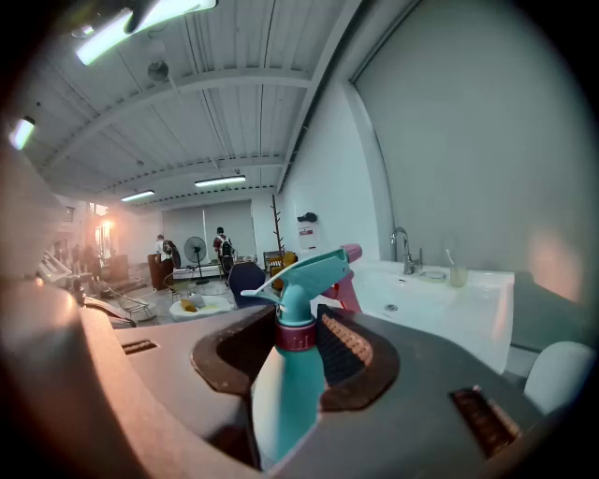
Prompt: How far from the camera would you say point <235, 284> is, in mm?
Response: Approx. 1479 millimetres.

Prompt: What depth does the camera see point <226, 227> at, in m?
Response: Approx. 4.405 metres.

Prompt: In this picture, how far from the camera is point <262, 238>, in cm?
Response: Approx. 464.9 centimetres.

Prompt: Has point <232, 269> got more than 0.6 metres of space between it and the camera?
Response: Yes.

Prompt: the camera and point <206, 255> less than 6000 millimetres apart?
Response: Yes.

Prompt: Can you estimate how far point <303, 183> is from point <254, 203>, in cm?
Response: Approx. 265.8 centimetres.

